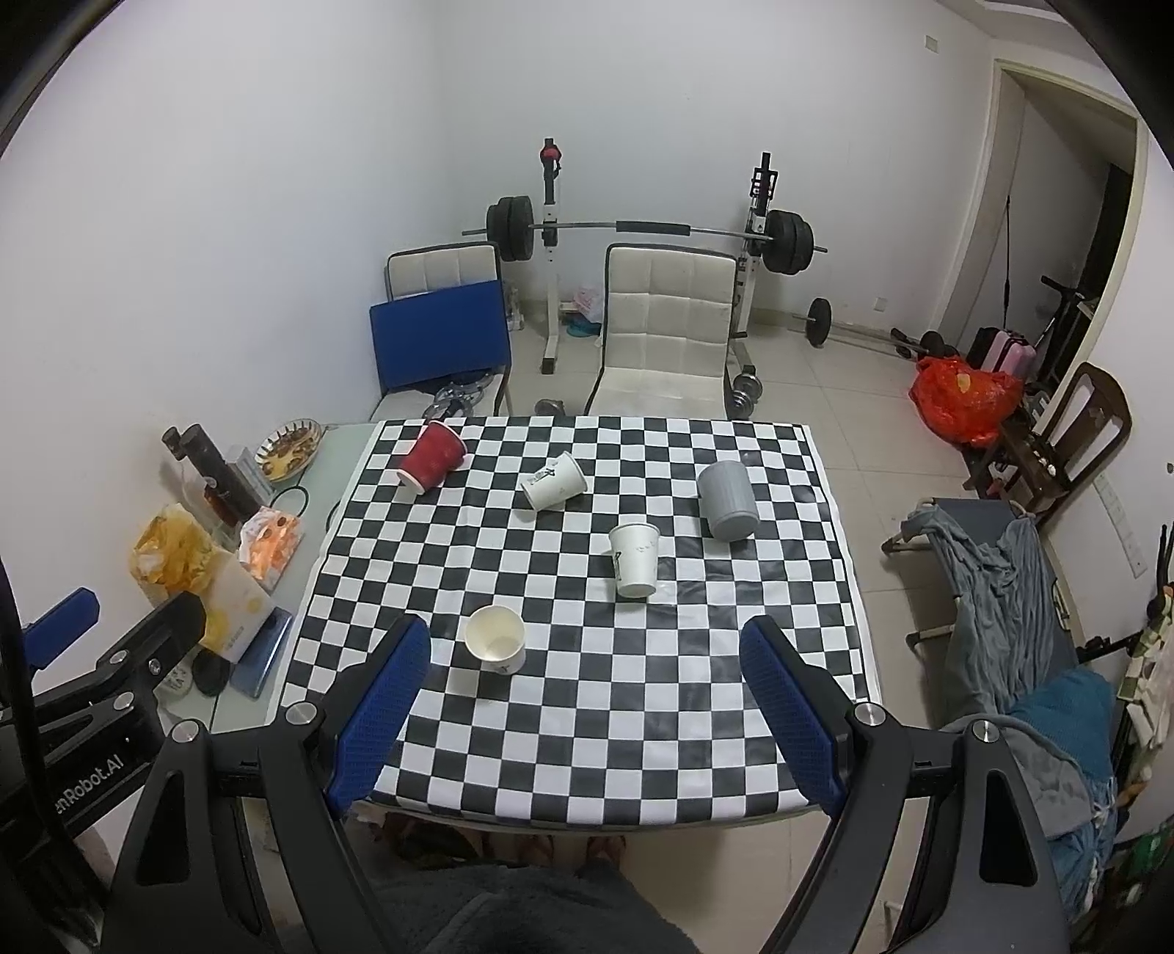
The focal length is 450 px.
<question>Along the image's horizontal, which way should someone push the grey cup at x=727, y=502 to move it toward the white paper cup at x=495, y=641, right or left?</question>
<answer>Left.</answer>
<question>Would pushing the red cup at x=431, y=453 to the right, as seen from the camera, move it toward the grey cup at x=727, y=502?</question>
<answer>Yes.</answer>
